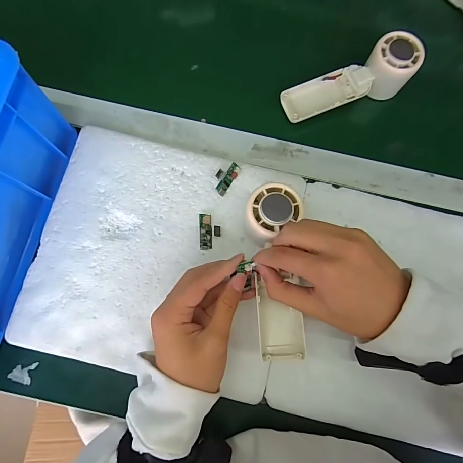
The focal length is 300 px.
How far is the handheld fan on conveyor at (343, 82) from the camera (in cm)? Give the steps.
Edge pixels: (288, 120), (423, 45)
Actual size: about 18.7 cm
Apparent size = sqrt((423 - 288)^2 + (120 - 45)^2) = 154 px
Depth = focal length * actual size / apparent size = 300 * 18.7 / 154 = 36.4 cm
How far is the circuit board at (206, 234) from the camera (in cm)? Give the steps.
Edge pixels: (205, 214), (205, 250)
Actual size: about 4.0 cm
Apparent size = 250 - 214 = 36 px
Depth = focal length * actual size / apparent size = 300 * 4.0 / 36 = 33.3 cm
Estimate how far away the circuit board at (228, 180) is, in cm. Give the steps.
Edge pixels: (235, 162), (216, 190)
Actual size: about 3.8 cm
Apparent size = sqrt((235 - 216)^2 + (190 - 162)^2) = 34 px
Depth = focal length * actual size / apparent size = 300 * 3.8 / 34 = 33.5 cm
